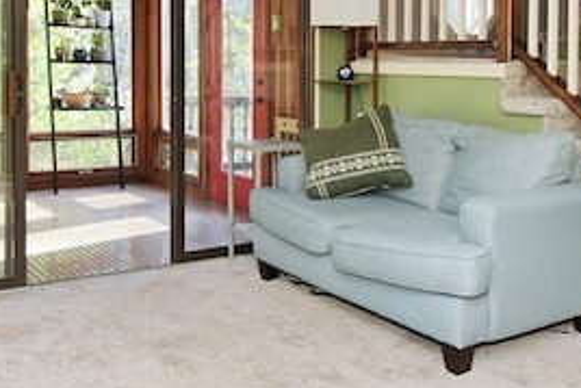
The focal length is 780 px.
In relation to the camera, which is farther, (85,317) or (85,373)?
(85,317)

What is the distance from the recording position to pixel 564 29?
17.5 ft

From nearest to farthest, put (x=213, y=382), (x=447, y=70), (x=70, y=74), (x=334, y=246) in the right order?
(x=213, y=382) < (x=334, y=246) < (x=447, y=70) < (x=70, y=74)

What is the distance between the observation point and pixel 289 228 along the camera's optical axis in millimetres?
4030

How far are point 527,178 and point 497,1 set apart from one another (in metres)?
1.24

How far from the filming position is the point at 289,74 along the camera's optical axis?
5246mm

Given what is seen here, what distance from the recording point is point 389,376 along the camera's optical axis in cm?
308

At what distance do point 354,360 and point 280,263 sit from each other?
3.49ft

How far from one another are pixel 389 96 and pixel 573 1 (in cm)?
148

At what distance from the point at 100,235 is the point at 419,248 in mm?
2905

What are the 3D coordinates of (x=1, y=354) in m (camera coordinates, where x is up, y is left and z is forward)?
(-0.65, 1.18, 3.21)

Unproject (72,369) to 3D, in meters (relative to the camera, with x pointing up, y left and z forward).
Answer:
(-0.67, 0.85, 3.07)

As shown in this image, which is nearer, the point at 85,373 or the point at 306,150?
the point at 85,373

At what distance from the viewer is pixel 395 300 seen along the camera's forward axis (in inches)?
133

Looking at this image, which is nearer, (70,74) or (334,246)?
(334,246)

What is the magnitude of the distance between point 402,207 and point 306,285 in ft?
2.23

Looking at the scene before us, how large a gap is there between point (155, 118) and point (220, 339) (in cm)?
484

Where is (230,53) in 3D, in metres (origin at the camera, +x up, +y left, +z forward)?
(0.96, 0.40, 5.17)

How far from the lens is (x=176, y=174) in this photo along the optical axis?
15.2 ft

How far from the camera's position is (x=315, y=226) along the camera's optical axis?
3806 millimetres

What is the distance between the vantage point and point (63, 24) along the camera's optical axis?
295 inches

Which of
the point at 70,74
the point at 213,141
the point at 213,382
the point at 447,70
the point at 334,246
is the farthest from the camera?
the point at 70,74

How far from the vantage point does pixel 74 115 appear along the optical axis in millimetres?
7708
